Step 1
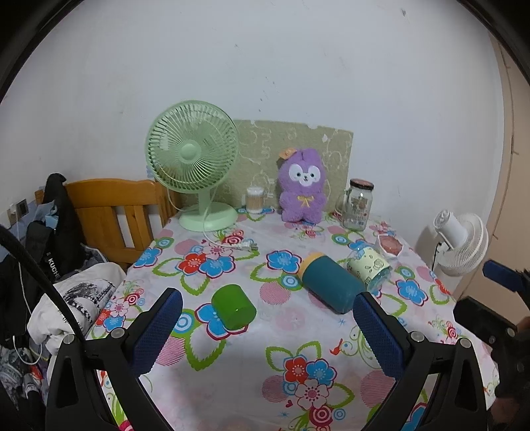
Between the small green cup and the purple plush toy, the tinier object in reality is the small green cup.
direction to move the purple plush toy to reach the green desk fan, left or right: left
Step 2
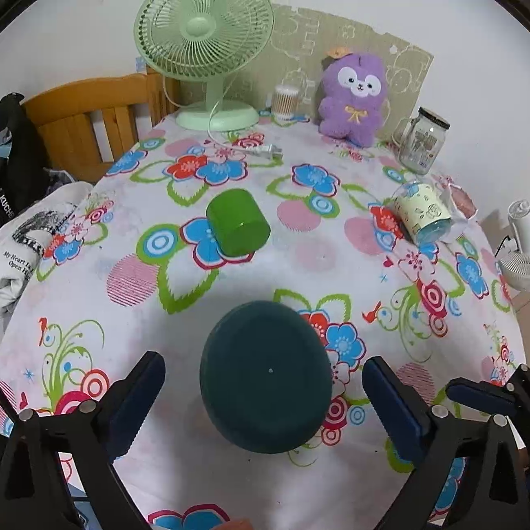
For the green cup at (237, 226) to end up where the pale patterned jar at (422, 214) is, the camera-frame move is 8.7 in right, 1.5 in up and 1.8 in forward.
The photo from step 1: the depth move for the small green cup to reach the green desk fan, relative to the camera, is farther
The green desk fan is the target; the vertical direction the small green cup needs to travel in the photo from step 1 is up.
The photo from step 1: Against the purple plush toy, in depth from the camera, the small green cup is closer.
